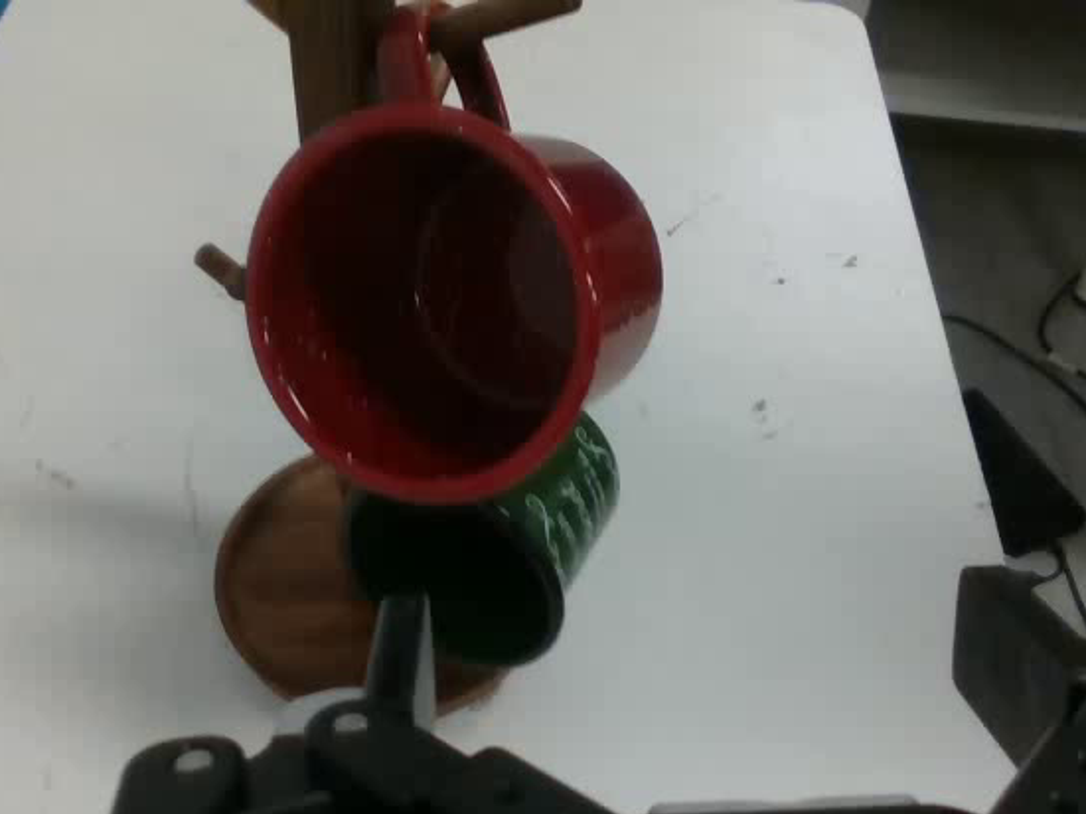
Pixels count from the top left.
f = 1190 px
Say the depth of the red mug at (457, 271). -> 15.2 inches
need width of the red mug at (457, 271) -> 3.7 inches
